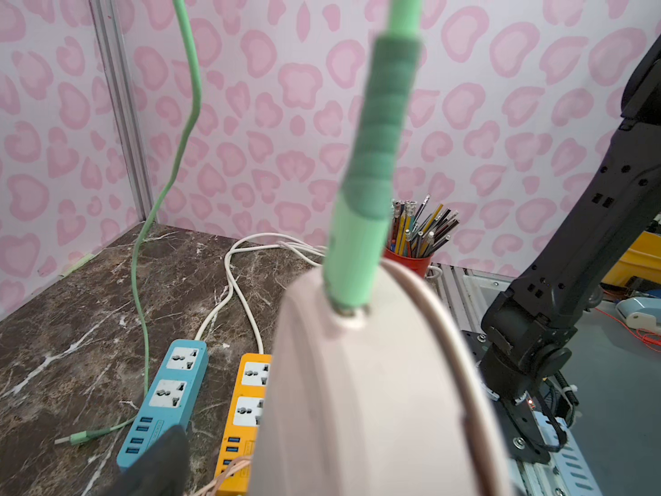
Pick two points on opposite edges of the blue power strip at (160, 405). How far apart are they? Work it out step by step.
True size ≈ 5.6 cm
Opposite edges: (146, 398), (188, 419)
Apparent size = √((188 - 146)² + (419 - 398)²) = 47 px
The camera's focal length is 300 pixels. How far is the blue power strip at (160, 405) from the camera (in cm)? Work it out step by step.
Distance from the camera = focal length × true size / apparent size = 300 × 5.6 / 47 = 35.7 cm
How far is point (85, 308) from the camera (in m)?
0.499
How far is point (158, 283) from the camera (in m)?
0.568
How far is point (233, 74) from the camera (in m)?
0.605
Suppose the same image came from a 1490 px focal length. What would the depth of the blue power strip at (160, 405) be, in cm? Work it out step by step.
Distance from the camera = focal length × true size / apparent size = 1490 × 5.6 / 47 = 177.5 cm
